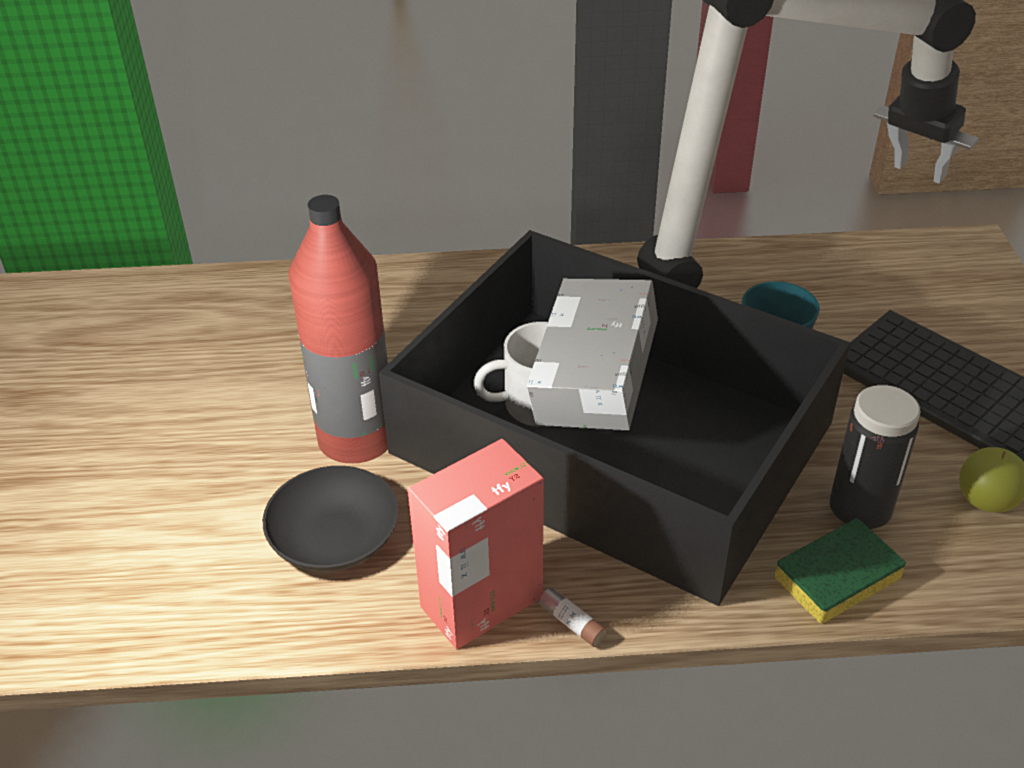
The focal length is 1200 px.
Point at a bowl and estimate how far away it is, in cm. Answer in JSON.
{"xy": [330, 518], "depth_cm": 125.1}
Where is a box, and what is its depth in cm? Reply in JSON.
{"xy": [478, 541], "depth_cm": 105.4}
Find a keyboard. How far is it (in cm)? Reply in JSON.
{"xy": [942, 381], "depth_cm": 137.6}
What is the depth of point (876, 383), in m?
1.38
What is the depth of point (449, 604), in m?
1.09
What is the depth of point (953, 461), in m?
1.31
